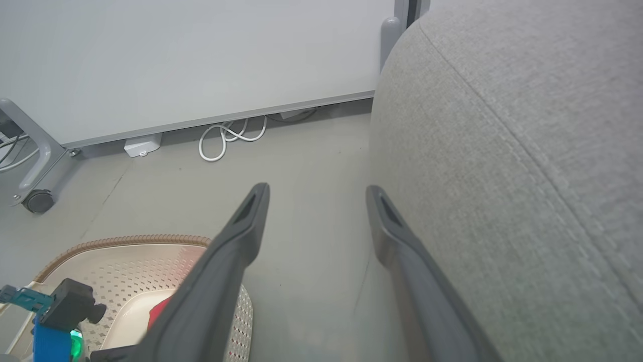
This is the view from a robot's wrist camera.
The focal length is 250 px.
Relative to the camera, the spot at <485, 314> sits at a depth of 10.6 cm.
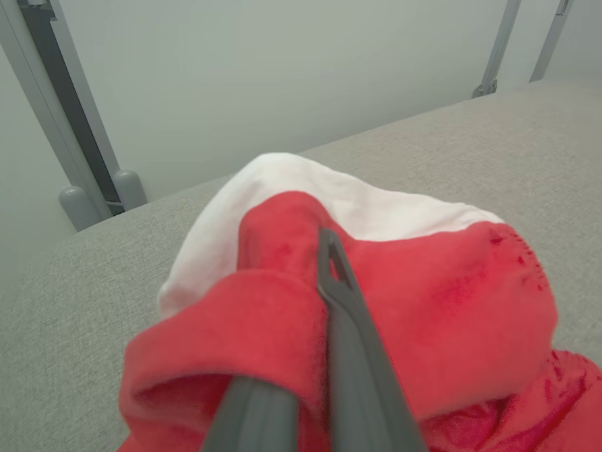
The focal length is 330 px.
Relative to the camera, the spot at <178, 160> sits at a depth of 59.9 cm.
